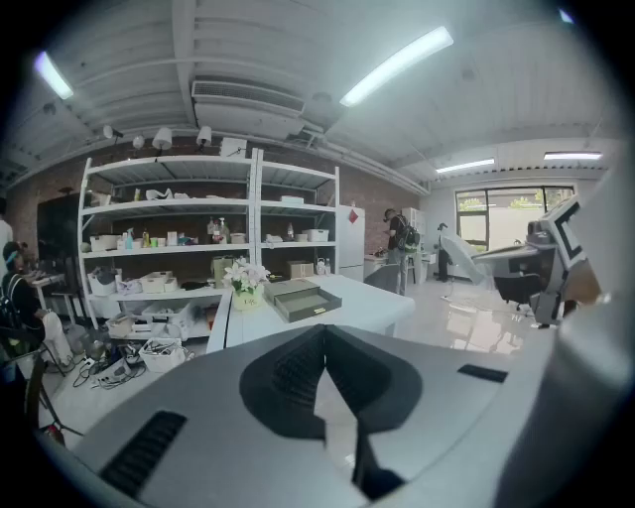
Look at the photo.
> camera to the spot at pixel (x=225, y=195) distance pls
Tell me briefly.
Roughly 6 ft.
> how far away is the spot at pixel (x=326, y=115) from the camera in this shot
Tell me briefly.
Roughly 6 ft from the viewpoint.
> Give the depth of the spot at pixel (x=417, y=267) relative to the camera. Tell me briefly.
The spot at pixel (x=417, y=267) sits about 11 ft away.
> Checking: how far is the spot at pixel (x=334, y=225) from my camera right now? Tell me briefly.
The spot at pixel (x=334, y=225) sits about 6 ft away.
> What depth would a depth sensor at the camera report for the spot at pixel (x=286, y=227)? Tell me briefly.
Roughly 7 ft.
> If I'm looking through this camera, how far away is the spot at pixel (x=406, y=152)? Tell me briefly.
Depth: 8 ft.
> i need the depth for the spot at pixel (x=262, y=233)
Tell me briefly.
Around 7 ft.
